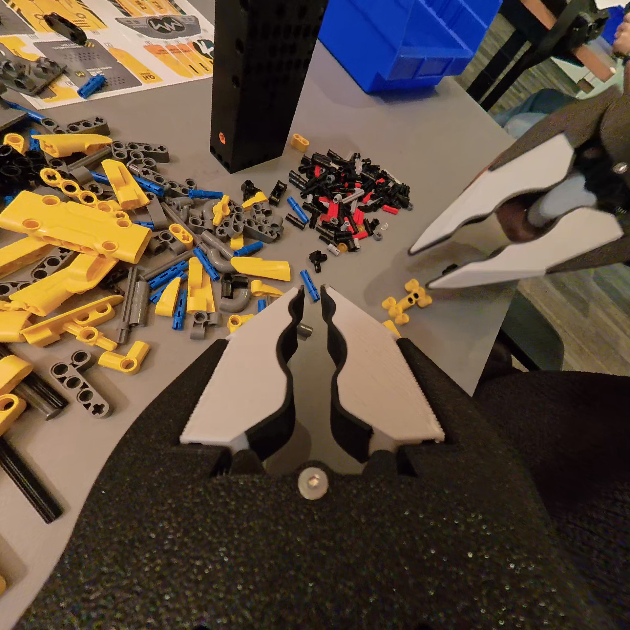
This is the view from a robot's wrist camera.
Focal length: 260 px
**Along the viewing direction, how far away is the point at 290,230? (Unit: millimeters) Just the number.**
203

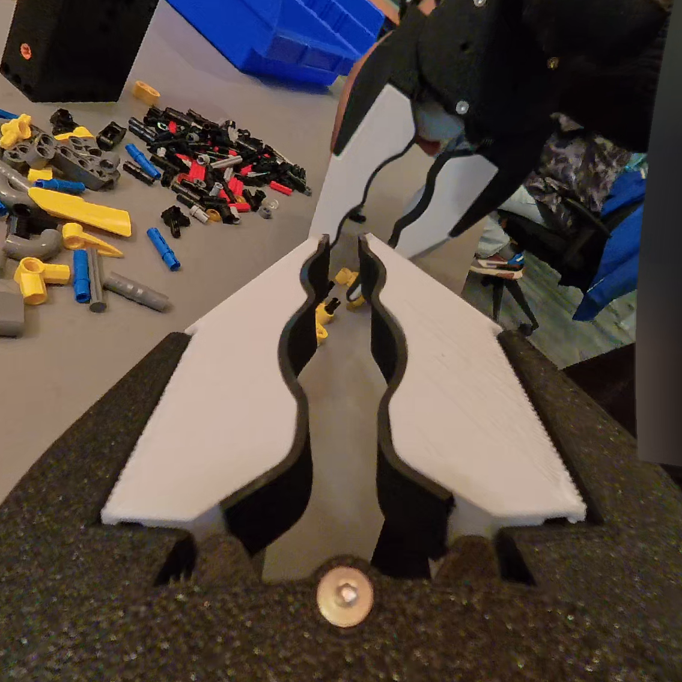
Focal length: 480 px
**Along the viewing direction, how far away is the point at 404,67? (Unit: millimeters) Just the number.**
208

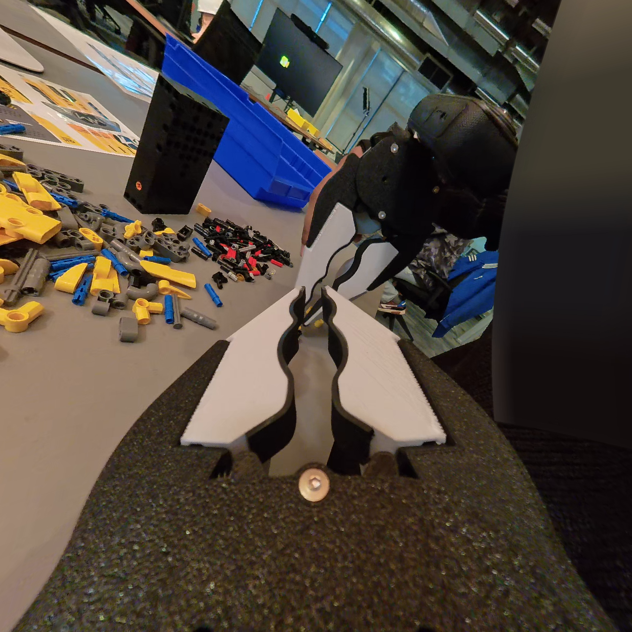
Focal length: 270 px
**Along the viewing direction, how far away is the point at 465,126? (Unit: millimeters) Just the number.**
114

